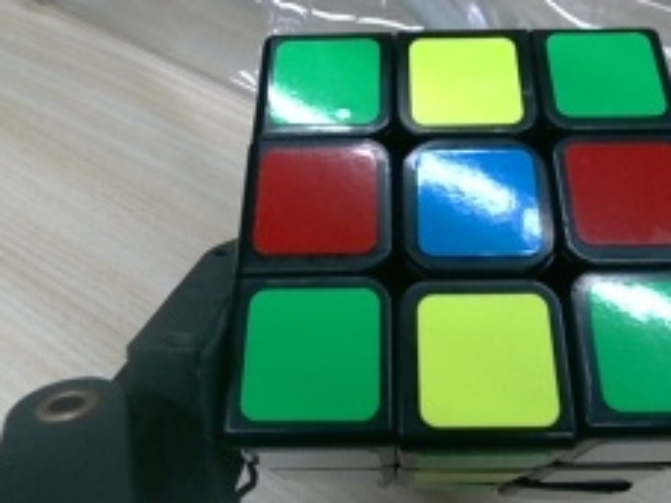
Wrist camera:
the point at (278, 283) → the point at (89, 104) length (millimeters):
171
depth reading for the point at (278, 283) (millimeters):
65
depth of the point at (89, 104) (millimeters):
211
the point at (401, 60) depth from viewpoint (millimeters):
74
